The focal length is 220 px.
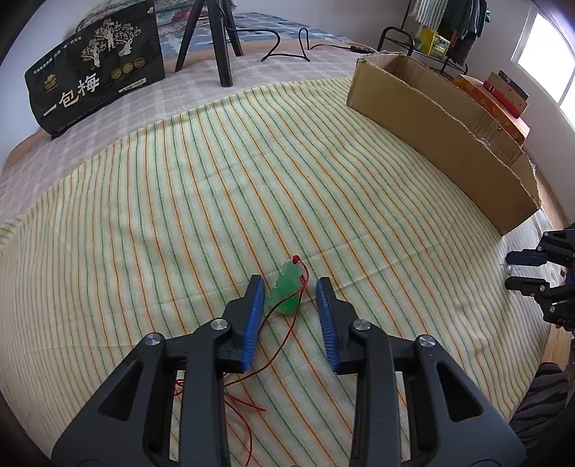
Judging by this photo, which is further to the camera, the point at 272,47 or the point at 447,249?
the point at 272,47

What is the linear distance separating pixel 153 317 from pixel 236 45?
40.1 centimetres

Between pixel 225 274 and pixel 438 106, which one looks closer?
pixel 225 274

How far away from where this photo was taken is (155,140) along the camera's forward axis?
6.61 inches

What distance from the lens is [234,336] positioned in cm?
7.1

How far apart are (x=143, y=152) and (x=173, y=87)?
14.4 centimetres

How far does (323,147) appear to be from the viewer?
0.599 feet

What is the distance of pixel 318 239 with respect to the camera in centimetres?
13.7

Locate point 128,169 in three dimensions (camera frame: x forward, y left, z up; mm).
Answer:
(149, 137, 49)

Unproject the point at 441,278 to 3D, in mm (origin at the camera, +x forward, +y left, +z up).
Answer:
(132, -112, -38)

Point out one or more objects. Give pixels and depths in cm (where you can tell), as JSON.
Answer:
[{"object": "striped sheet", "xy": [216, 201], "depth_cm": 14.2}, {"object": "tripod", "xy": [216, 40]}]

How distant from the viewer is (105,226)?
12.2cm

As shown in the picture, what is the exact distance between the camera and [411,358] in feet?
0.20

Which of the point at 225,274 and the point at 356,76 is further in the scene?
the point at 356,76

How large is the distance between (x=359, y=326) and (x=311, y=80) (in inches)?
11.22

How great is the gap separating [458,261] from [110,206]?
0.28 meters

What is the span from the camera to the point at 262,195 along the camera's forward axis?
148 millimetres

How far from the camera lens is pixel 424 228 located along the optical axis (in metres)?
0.15
